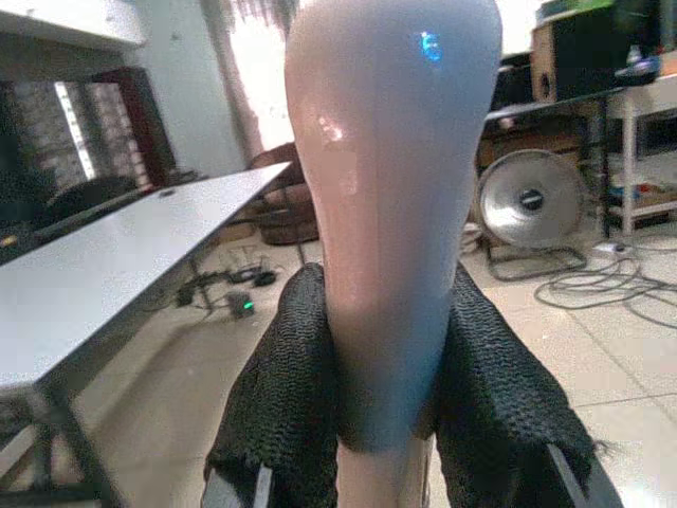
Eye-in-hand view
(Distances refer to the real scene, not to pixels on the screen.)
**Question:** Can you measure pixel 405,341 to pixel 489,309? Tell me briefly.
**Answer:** Around 2.4 cm.

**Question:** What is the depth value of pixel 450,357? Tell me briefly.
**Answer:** Roughly 7.5 cm.

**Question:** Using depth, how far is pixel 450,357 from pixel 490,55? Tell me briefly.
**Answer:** The distance is about 5.0 cm.

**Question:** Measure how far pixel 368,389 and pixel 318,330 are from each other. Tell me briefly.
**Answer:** Approximately 1.3 cm.

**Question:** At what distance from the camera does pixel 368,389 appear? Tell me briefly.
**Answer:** Maybe 6.9 cm.

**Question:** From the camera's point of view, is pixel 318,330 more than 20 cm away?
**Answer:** no

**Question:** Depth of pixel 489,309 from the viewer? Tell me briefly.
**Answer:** Maybe 8.1 cm.

